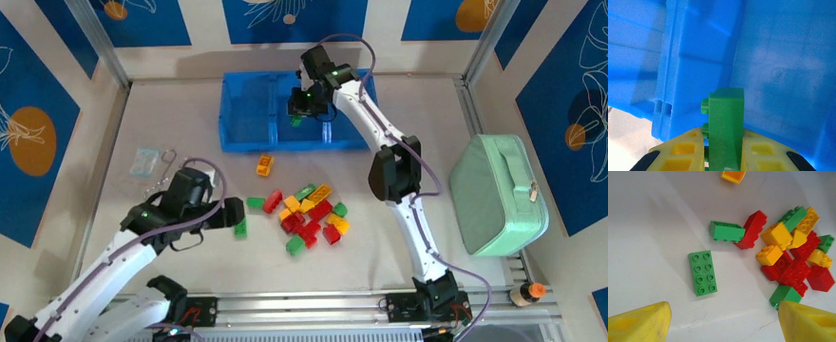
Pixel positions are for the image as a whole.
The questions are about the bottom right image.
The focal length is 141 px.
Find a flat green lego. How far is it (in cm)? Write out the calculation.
Position in the image: (702, 273)
Endpoints: (699, 252), (707, 294)
Size in the image = sqrt((707 - 699)**2 + (294 - 252)**2) = 43 px
Actual size ~ 6.2 cm
Depth = focal length * actual size / size in the image = 141 * 6.2 / 43 = 20.3 cm
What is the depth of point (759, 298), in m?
0.254
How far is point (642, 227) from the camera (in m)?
0.196
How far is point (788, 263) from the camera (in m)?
0.255
